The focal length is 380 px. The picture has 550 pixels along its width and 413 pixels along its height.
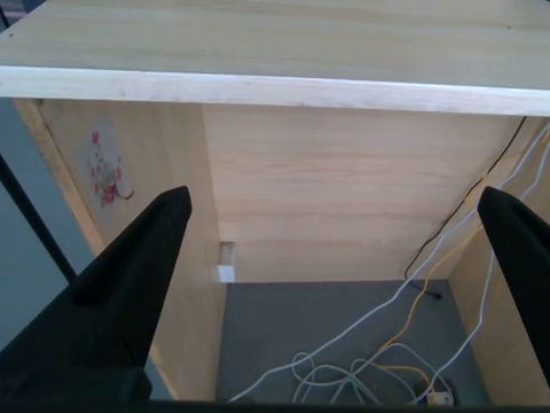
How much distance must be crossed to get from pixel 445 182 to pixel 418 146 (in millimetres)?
144

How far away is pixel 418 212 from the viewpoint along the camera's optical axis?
98.5 centimetres

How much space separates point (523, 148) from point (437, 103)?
0.730 meters

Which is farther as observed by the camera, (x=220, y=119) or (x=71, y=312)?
(x=220, y=119)

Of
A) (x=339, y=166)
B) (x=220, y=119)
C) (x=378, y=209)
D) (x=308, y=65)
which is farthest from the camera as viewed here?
(x=378, y=209)

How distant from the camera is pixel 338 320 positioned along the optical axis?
110.4 cm

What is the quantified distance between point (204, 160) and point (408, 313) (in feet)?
2.514

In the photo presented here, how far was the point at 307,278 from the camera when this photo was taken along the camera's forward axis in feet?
3.915

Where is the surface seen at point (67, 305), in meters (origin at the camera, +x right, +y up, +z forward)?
(-0.044, -0.021, 0.084)

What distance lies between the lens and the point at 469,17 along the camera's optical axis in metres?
0.308

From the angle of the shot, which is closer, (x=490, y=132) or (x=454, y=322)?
(x=490, y=132)

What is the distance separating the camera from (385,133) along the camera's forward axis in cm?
81.3

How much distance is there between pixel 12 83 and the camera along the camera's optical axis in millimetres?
238

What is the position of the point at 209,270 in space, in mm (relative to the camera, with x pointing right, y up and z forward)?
(-152, -149, 887)

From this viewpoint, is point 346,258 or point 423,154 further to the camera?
point 346,258

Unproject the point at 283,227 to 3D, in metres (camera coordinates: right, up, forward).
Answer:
(0.023, -0.059, 1.019)

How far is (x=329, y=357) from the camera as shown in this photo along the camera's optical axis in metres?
1.040

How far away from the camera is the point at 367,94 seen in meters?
0.239

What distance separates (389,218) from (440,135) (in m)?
0.273

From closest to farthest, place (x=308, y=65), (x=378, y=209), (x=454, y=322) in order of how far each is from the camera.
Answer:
(x=308, y=65) < (x=378, y=209) < (x=454, y=322)

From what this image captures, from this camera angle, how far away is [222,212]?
0.967 metres

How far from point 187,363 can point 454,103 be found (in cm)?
62.7

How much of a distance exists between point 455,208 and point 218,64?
0.894 metres
